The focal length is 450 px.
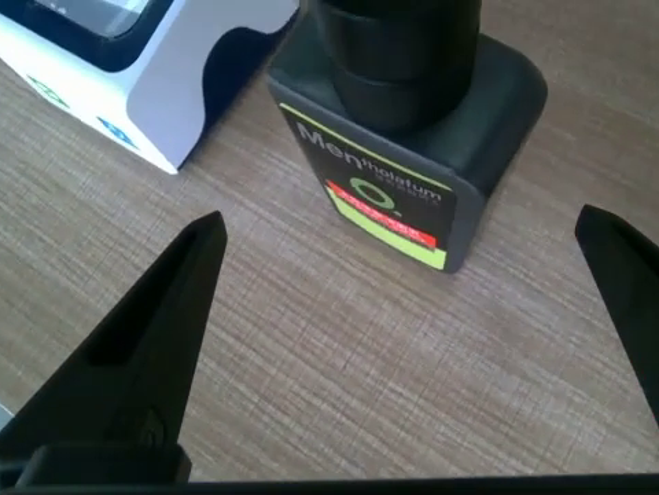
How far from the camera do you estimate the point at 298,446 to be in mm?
182

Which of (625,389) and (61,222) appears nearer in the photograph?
(625,389)

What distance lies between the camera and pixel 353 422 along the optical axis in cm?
18.0

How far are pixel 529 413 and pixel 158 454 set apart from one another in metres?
0.149

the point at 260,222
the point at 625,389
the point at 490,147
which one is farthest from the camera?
the point at 260,222

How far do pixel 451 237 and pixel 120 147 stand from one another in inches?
7.18

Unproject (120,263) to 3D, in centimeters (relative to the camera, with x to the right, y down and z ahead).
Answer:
(-9.7, 0.7, 21.8)

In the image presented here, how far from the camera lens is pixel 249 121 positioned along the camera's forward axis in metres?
0.224

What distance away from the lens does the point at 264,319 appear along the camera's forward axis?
198 mm

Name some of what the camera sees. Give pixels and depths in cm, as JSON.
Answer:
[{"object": "bottle", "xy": [401, 124], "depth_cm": 9.1}, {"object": "scanner", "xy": [120, 55], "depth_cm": 17.4}]

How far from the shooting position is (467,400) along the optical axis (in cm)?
17.4

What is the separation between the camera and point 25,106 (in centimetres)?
25.5

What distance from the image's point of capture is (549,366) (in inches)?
6.74

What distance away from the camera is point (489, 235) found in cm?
18.8

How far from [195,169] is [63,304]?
3.42 inches

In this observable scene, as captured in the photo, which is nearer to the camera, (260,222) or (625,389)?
(625,389)

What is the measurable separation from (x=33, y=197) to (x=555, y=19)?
27.3 cm

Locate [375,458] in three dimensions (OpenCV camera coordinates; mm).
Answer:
(18, 83, 175)
